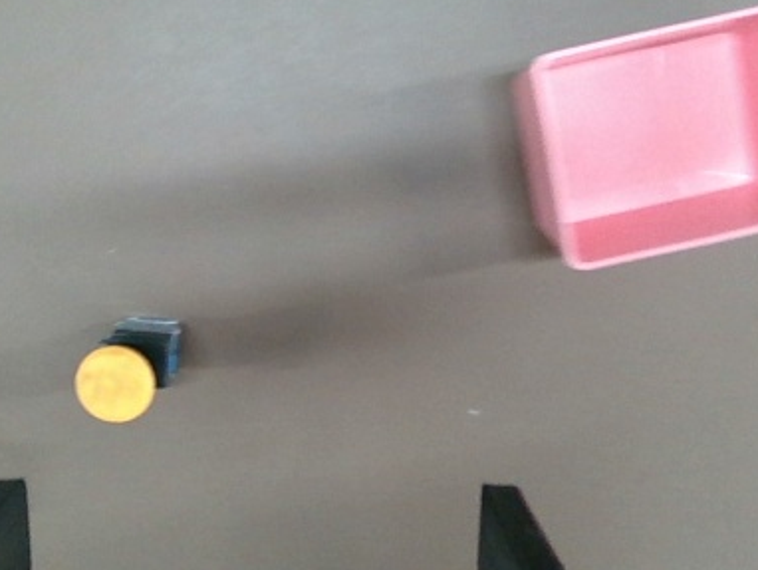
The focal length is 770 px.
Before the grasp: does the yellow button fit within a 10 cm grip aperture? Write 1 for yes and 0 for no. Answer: 1
